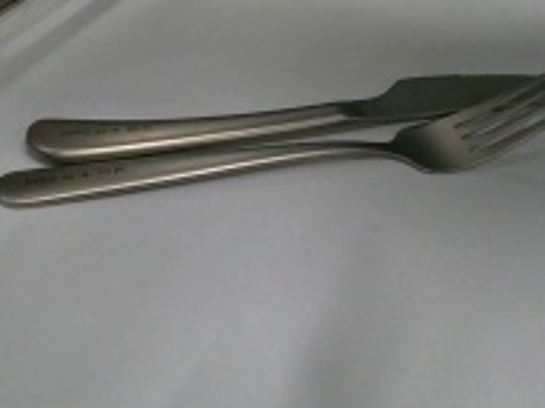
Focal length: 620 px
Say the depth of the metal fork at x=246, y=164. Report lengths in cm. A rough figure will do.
20 cm

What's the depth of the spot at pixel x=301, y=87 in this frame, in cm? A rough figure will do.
24 cm

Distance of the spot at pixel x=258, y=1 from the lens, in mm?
274 mm

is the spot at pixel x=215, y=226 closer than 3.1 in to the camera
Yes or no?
no

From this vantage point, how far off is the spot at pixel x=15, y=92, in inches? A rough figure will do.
8 in

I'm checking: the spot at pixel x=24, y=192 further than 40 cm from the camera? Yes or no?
no

